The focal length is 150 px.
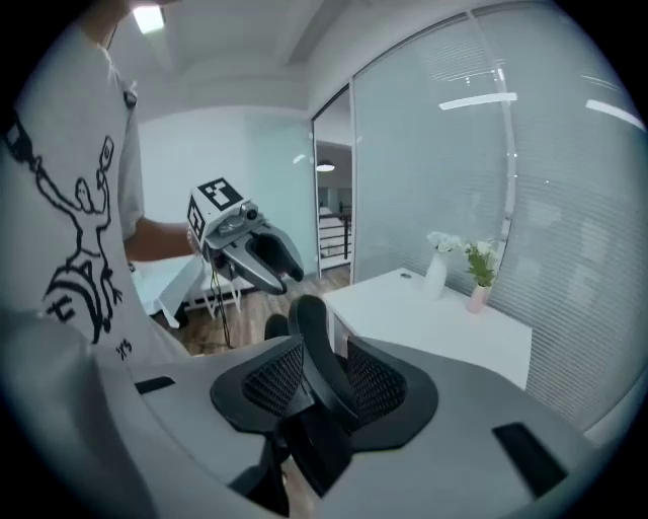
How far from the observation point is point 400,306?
57.7 cm

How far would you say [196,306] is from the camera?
1531 millimetres

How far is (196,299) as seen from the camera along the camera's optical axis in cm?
152.5

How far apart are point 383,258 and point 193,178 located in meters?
2.069

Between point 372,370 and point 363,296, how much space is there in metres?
0.605

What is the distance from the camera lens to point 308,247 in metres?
2.138

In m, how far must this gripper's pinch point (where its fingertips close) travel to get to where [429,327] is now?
0.544

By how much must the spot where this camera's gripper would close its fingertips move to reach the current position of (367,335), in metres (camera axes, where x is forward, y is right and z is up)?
(0.349, 0.142, -0.190)

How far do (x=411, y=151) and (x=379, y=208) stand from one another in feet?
1.426

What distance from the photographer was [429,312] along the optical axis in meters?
0.523

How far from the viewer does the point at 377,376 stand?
7.5 centimetres

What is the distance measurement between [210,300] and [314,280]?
1.440m

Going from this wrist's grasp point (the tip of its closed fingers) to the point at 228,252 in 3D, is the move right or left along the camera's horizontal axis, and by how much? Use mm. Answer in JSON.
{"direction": "left", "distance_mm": 122}

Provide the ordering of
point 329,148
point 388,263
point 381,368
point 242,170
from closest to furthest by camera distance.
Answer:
point 381,368, point 388,263, point 242,170, point 329,148

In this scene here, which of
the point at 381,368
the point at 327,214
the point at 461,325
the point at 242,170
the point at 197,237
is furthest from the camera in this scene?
the point at 327,214

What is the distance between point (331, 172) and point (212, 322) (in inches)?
98.62

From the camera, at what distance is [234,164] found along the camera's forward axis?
4.552 feet

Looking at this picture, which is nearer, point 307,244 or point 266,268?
point 266,268

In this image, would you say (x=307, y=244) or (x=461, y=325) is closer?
(x=461, y=325)

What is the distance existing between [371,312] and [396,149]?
3.191 feet

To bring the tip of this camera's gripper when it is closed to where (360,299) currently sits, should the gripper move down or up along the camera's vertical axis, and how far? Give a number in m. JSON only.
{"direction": "down", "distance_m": 0.120}

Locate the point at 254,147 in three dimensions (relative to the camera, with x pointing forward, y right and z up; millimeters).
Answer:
(1415, -804, 1280)

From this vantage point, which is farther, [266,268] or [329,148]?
[329,148]

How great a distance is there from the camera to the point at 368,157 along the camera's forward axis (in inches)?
39.79

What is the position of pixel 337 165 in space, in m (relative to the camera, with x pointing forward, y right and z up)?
(1.961, 0.175, 1.337)

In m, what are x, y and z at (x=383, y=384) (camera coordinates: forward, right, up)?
(0.070, 0.033, -0.071)

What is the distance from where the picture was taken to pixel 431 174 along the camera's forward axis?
0.658 metres
